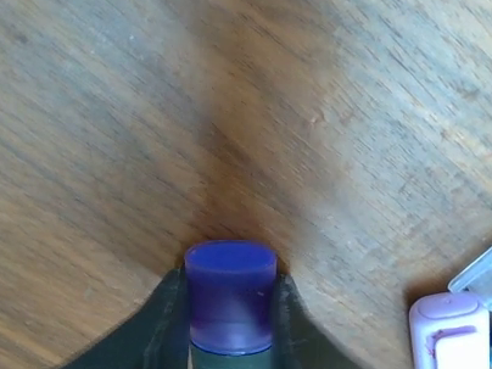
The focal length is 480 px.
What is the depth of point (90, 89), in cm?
12.1
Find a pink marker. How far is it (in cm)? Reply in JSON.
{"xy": [449, 322], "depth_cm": 14.1}
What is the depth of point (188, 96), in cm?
12.1
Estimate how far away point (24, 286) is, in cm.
15.3
